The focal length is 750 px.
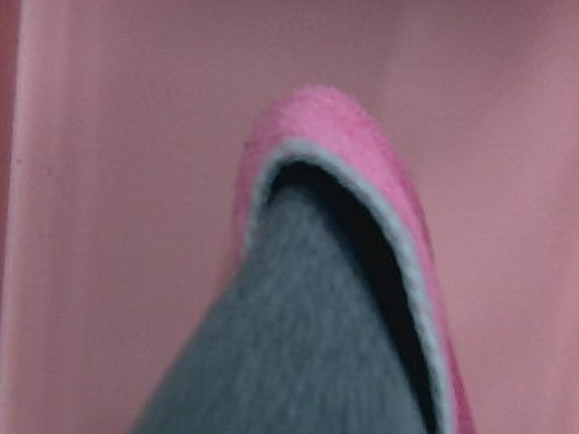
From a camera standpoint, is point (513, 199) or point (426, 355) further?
point (513, 199)

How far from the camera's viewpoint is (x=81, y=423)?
27.8cm

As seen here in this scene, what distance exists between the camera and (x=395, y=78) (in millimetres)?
257

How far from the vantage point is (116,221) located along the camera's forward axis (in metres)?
0.265

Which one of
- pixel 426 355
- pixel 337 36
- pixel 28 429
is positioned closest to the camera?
pixel 426 355

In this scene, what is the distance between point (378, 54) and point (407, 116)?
2.4 cm

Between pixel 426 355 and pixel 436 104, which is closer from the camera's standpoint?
pixel 426 355

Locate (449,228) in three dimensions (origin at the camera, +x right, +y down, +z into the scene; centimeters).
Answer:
(5.7, 0.4, 26.6)

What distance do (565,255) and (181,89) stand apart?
0.149 metres

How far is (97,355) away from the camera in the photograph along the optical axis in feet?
0.896

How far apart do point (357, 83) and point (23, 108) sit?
0.375 feet

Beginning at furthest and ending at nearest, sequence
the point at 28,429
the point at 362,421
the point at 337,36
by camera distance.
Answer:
the point at 28,429, the point at 337,36, the point at 362,421

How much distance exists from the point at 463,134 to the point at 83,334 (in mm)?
154

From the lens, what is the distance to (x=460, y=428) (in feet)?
0.910

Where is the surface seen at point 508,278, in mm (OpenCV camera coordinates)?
(80, 22, 269)

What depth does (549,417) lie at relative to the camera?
27.8cm

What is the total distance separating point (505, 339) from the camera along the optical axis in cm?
27.3

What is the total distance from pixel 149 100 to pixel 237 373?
16.9 cm

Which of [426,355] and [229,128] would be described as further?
[229,128]

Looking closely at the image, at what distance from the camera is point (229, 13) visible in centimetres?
25.3

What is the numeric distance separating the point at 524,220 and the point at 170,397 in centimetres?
18.7

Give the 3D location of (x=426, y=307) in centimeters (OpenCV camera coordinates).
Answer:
(2.4, 1.6, 12.8)

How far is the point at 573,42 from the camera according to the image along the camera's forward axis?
0.835 feet
